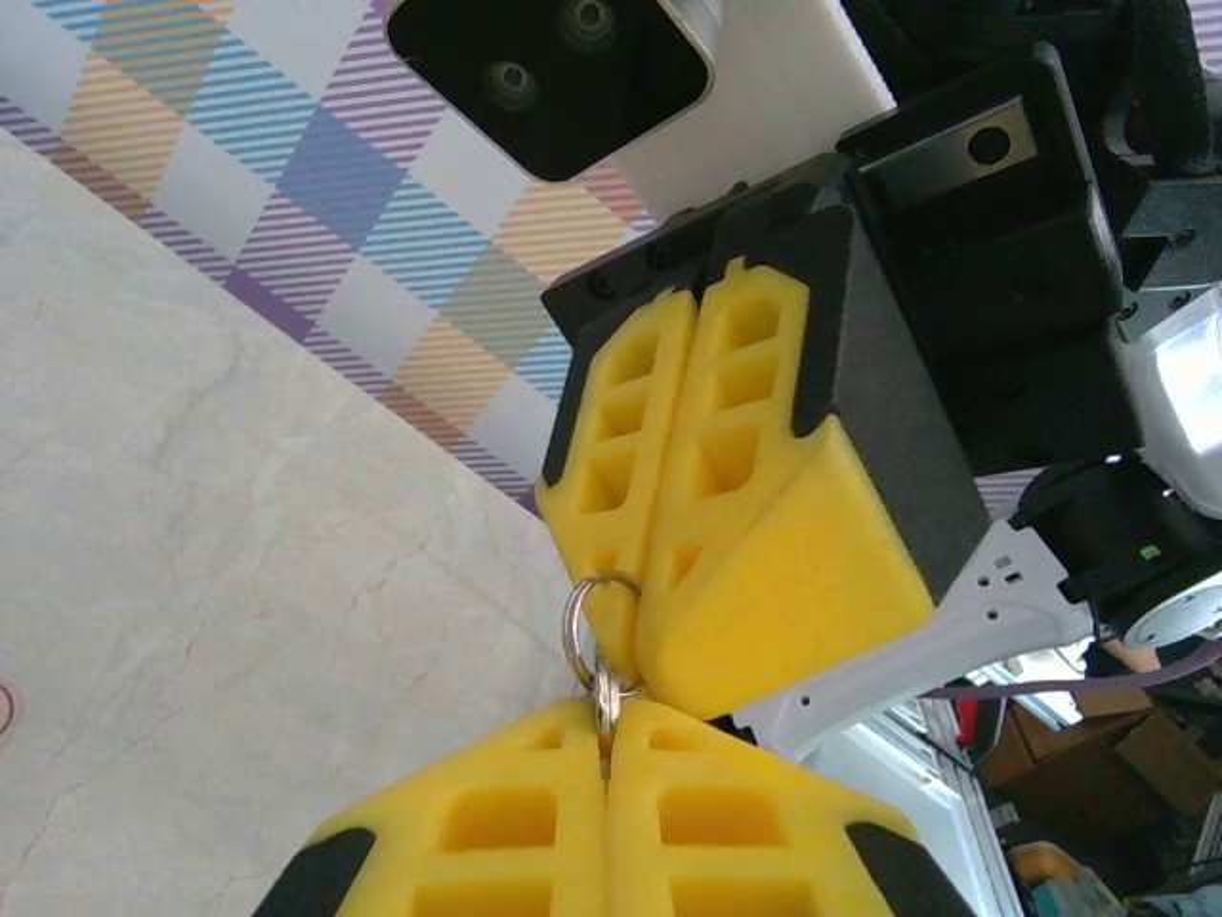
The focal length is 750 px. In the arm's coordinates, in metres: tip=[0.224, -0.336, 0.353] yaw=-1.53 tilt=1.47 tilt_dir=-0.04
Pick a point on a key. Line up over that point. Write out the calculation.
Key: pixel (611, 684)
Going straight down, the gripper lands at: (606, 744)
Error right in the image ≈ -0.004 m
Error up in the image ≈ 0.002 m
Image right, in the arm's axes = (cos(yaw), sin(yaw)) = (cos(-1.53), sin(-1.53)) = (0.041, -0.999)
Image up, in the arm's axes = (-sin(yaw), cos(yaw)) = (0.999, 0.041)
Move = error right × image right + error up × image up = -0.004 × (0.041, -0.999) + 0.002 × (0.999, 0.041) = (0.002, 0.004) m
New position = tip + move = (0.224, -0.336) + (0.002, 0.004) = (0.226, -0.332) m
Length of the move = √(0.002² + 0.004²) = 0.004 m
Lined up before moving (within 0.02 m)? 0.004 < 0.02, so yes
